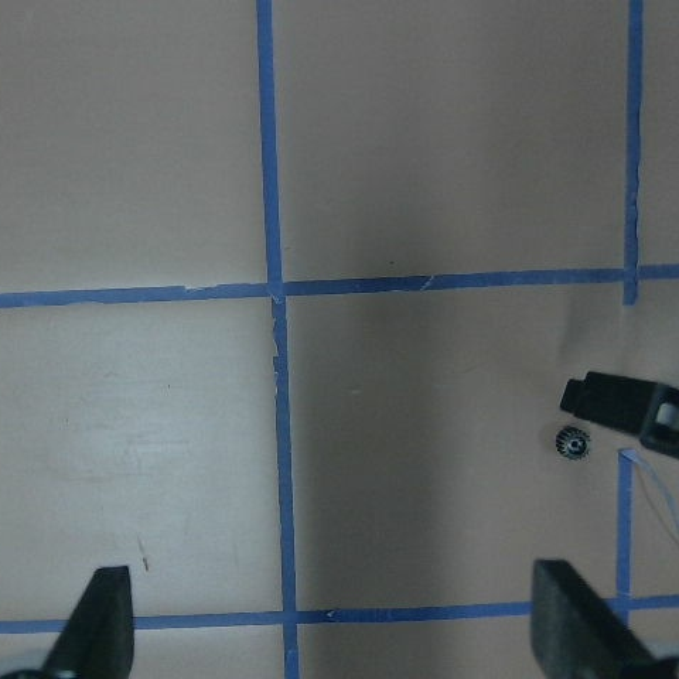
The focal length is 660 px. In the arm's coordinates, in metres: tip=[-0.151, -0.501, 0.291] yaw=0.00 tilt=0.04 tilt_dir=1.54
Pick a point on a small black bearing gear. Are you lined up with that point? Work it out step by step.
Small black bearing gear: pixel (573, 442)
Going straight down, the gripper lands at: (297, 395)
Error right in the picture ~ 0.192 m
Error up in the picture ~ -0.037 m
Picture right, in the arm's axes = (cos(yaw), sin(yaw)) = (cos(0.00), sin(0.00)) = (1.000, 0.000)
Picture up, in the arm's axes = (-sin(yaw), cos(yaw)) = (0.000, 1.000)
Move = error right * picture right + error up * picture up = 0.192 * (1.000, 0.000) + (-0.037) * (0.000, 1.000) = (0.192, -0.037) m
Target = tip + move = (-0.151, -0.501) + (0.192, -0.037) = (0.041, -0.538) m
Length of the move = sqrt(0.192**2 + (-0.037)**2) = 0.196 m
Lined up (within 0.02 m)? 0.196 >= 0.02, so no
